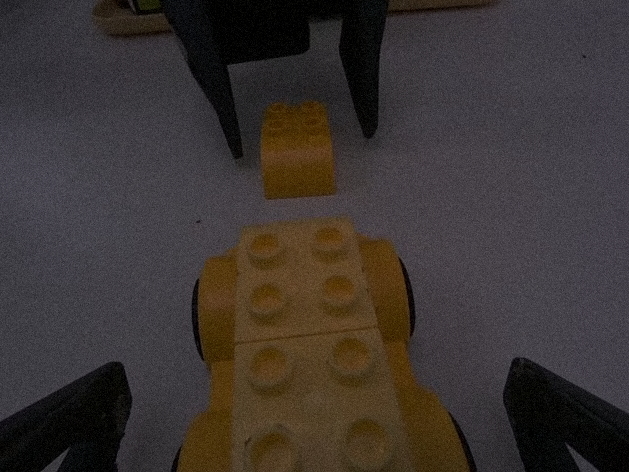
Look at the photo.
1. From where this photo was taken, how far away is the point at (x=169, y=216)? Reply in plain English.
Relative to the camera, the point at (x=169, y=216) sits at a depth of 0.17 metres.
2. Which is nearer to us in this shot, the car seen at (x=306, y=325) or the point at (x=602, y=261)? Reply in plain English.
In the comparison between the car seen at (x=306, y=325) and the point at (x=602, y=261), the closer to the camera is the car seen at (x=306, y=325).
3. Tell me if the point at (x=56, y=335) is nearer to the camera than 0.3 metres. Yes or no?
yes
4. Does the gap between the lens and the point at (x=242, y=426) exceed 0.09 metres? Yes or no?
no
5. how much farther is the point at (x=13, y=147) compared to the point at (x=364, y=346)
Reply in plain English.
The offset in depth of the point at (x=13, y=147) relative to the point at (x=364, y=346) is 0.14 metres.
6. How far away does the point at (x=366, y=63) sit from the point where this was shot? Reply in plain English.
The point at (x=366, y=63) is at a depth of 0.18 metres.
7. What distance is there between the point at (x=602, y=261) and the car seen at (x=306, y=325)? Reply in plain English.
Going straight from the point at (x=602, y=261) to the car seen at (x=306, y=325) covers 0.13 metres.
